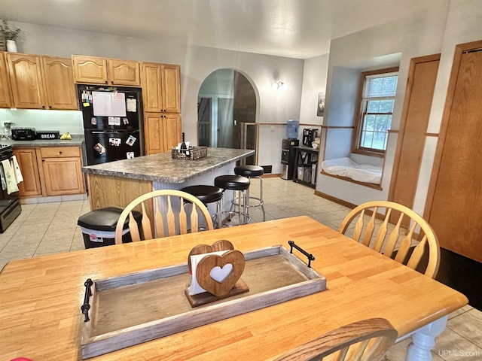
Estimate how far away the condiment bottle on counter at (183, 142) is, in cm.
282.5
